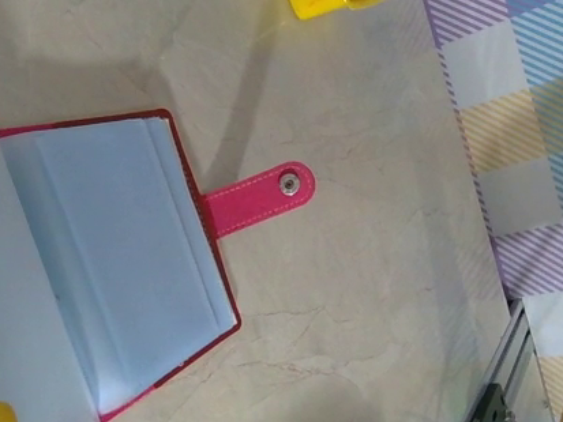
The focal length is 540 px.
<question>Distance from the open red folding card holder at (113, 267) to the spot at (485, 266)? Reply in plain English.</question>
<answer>Approximately 0.524 metres.</answer>
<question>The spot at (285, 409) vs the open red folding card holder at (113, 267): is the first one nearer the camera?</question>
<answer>No</answer>
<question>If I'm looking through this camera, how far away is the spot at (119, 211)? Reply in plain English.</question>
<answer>About 0.196 metres.</answer>
